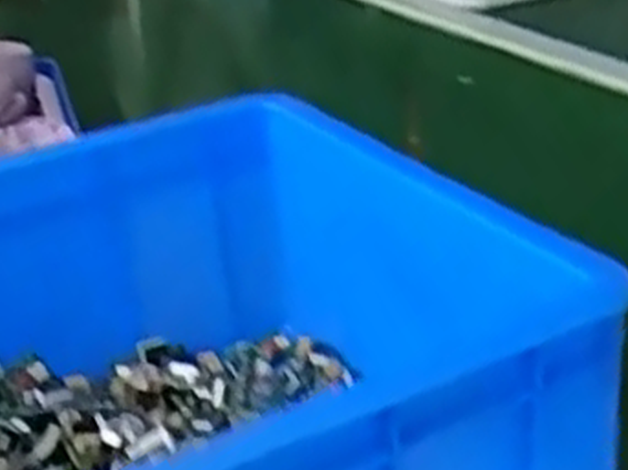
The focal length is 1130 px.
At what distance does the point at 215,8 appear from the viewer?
1.645 metres

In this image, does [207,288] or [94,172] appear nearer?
[94,172]

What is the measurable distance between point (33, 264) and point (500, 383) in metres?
0.255

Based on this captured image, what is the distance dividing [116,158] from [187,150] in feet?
0.109

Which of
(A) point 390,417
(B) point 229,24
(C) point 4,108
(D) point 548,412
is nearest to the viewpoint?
(A) point 390,417

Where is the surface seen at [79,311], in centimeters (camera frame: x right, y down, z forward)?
(-10.9, 3.6, 53.5)

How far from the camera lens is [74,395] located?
0.478 m

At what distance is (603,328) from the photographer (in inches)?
13.45

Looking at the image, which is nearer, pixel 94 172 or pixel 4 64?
pixel 94 172

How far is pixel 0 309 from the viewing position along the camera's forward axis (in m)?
0.512

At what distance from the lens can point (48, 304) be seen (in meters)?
0.523

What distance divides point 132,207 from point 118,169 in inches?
0.83

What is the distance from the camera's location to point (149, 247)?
1.755 feet

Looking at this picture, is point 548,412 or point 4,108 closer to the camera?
point 548,412

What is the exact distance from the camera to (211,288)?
56.1cm

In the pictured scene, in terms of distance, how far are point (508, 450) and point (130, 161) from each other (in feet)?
0.781

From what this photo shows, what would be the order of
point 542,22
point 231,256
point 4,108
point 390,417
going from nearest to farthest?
point 390,417, point 231,256, point 4,108, point 542,22

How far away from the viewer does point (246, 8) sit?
167.0cm

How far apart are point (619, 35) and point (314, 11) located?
0.608 m

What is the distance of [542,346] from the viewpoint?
33.1 centimetres

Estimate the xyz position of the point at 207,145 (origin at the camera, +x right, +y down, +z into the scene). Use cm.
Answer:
(-4.9, -4.1, 52.3)

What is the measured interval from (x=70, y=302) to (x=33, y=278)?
24 millimetres

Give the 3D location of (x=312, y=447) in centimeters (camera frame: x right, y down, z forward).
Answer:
(0.0, 5.6, 30.1)
